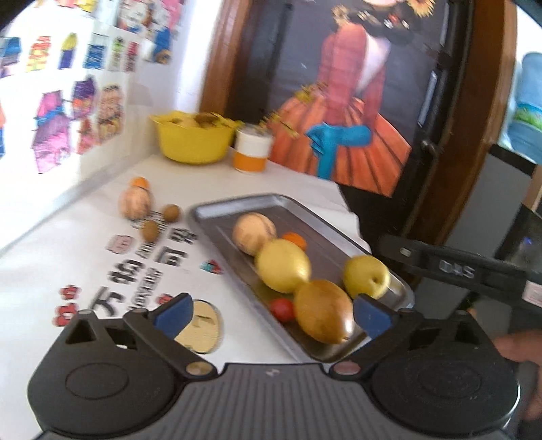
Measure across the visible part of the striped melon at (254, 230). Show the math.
Physical size ≈ 5.2 cm
Edges: (237, 246), (268, 218)
Apparent size = √((268 - 237)² + (246 - 218)²) = 42 px
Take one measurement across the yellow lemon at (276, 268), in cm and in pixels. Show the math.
Physical size ≈ 5.3 cm
Edges: (261, 280), (302, 250)
Apparent size = √((302 - 261)² + (280 - 250)²) = 51 px
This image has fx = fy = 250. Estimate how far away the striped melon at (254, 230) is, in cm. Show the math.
Depth = focal length × physical size / apparent size = 250 × 5.2 / 42 = 31.0 cm
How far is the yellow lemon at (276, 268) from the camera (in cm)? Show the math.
Depth = focal length × physical size / apparent size = 250 × 5.3 / 51 = 26.0 cm
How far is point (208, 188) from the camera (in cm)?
45.8
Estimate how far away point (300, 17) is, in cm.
62.4
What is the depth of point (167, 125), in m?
0.455
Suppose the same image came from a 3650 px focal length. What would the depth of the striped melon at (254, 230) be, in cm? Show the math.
Depth = focal length × physical size / apparent size = 3650 × 5.2 / 42 = 451.9 cm
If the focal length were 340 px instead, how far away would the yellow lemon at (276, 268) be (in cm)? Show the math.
Depth = focal length × physical size / apparent size = 340 × 5.3 / 51 = 35.3 cm
